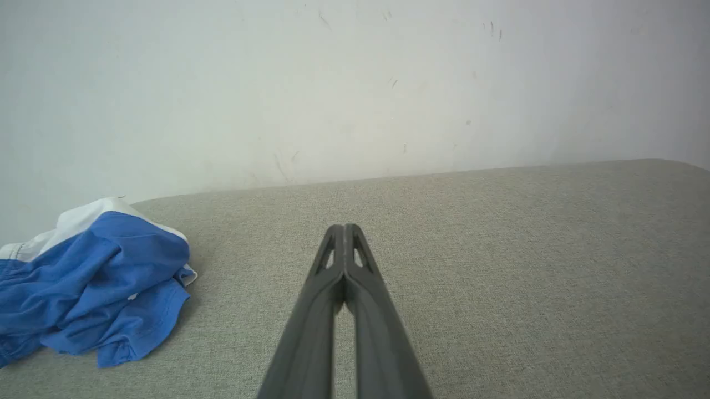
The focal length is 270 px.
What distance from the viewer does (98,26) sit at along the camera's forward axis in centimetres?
40.0

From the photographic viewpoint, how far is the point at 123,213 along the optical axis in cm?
24.0

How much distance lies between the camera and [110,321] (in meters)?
0.223

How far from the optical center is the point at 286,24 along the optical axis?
42.6cm

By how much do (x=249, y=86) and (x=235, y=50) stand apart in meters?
0.060

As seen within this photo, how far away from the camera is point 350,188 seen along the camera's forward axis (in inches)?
16.61

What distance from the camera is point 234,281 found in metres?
0.279

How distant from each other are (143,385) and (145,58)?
475 mm

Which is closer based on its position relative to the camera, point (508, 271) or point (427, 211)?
point (508, 271)

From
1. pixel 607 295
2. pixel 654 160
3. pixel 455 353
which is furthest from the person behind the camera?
pixel 654 160

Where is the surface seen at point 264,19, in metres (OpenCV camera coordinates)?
(-0.140, -0.268, 0.419)

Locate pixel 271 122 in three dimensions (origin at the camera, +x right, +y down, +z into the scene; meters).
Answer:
(-0.159, -0.131, 0.524)

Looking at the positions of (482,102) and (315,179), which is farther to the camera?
(315,179)

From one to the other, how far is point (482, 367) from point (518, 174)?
310mm

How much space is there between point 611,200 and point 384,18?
1.363ft

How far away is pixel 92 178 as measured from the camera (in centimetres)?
56.0

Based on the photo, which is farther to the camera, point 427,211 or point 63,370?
point 427,211

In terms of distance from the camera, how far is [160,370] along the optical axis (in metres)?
0.210

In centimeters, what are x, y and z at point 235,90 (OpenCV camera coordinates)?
(-21.1, -17.9, 48.1)

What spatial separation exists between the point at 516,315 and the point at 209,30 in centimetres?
54.8

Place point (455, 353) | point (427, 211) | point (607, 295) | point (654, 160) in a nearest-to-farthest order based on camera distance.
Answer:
point (455, 353) < point (607, 295) < point (427, 211) < point (654, 160)

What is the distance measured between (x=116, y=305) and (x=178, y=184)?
42.1cm

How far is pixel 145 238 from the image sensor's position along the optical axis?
9.15 inches
